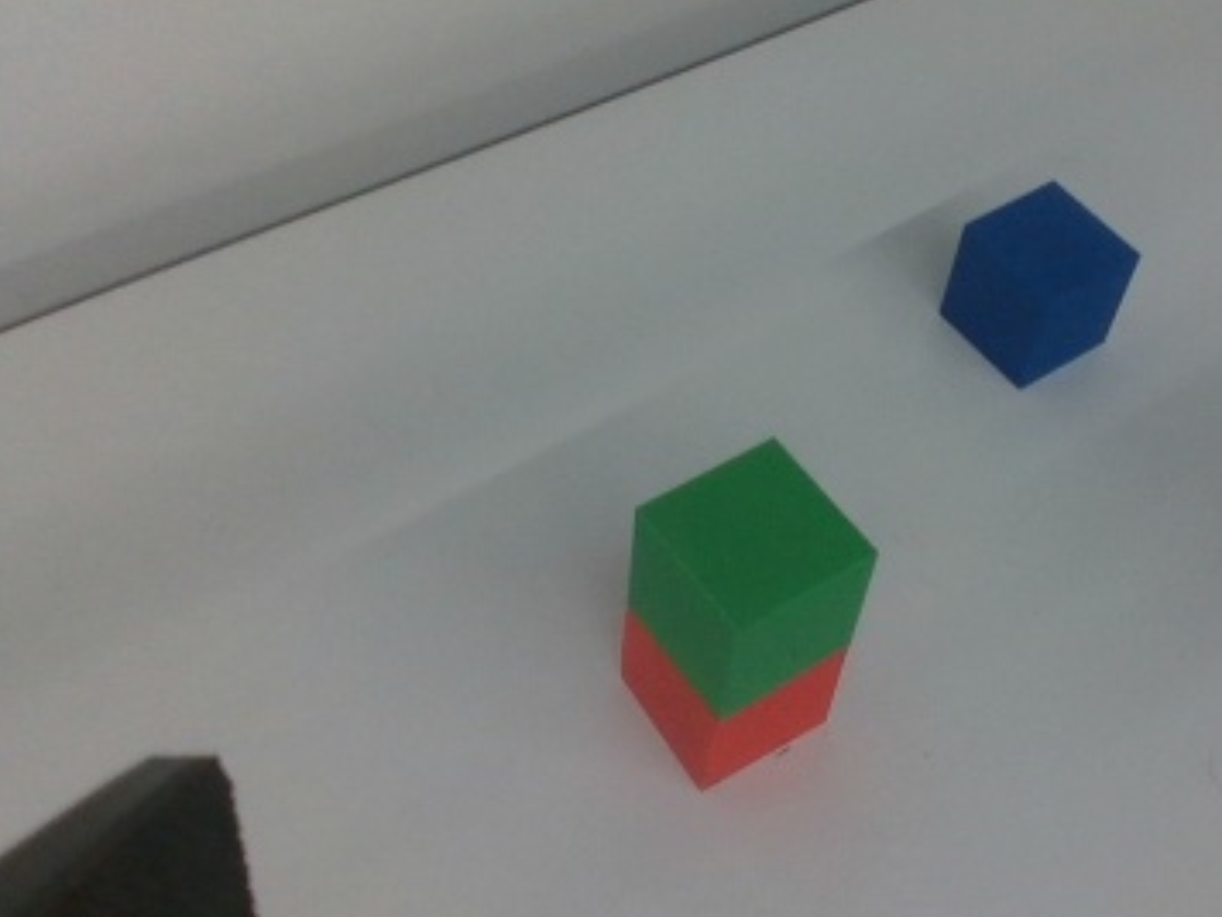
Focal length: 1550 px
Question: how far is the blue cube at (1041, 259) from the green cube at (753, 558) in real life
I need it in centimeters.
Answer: The distance is about 22.1 centimeters.

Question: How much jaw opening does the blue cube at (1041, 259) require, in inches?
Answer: The blue cube at (1041, 259): about 2.7 inches.

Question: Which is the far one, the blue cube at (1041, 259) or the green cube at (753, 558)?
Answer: Looks like the blue cube.

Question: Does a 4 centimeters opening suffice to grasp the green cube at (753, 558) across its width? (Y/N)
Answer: N

